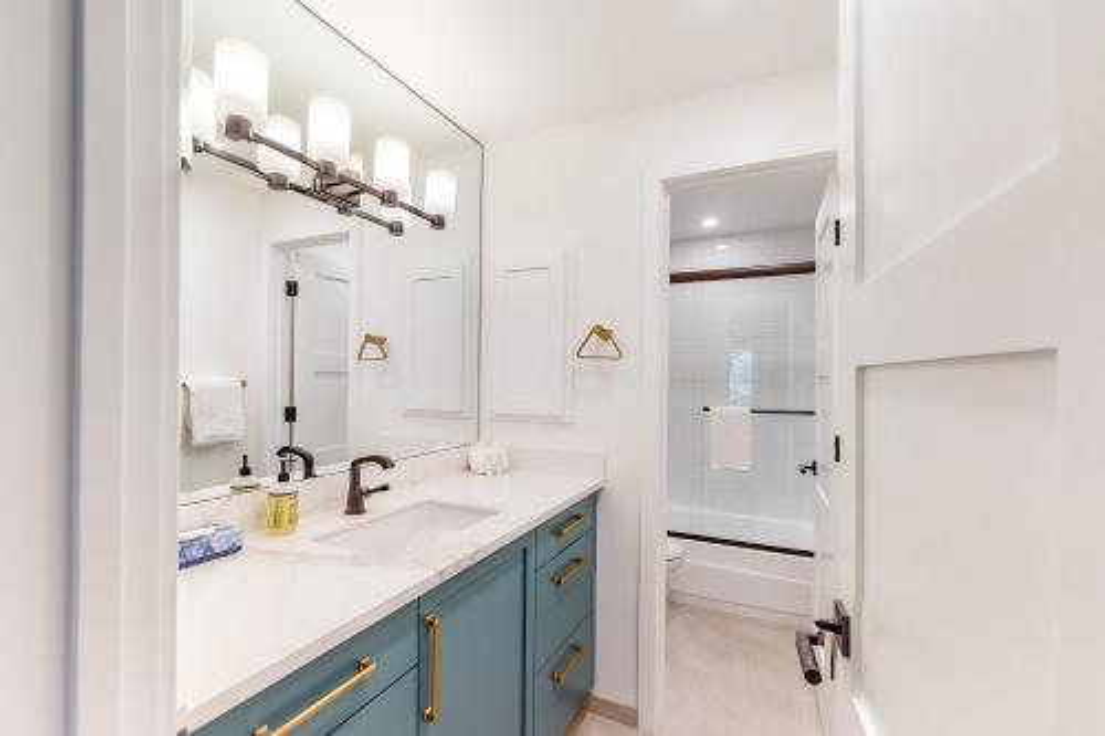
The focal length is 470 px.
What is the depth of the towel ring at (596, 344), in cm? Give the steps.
Endpoints: (575, 353), (623, 353)
True size ~ 19.4 cm
Size in pixels = 623 - 575 = 48 px
Distance = focal length * true size / size in pixels = 470 * 19.4 / 48 = 190.0 cm
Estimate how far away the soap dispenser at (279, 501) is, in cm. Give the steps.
Endpoints: (281, 459), (281, 535)
True size ~ 20.3 cm
Size in pixels = 535 - 459 = 76 px
Distance = focal length * true size / size in pixels = 470 * 20.3 / 76 = 125.5 cm
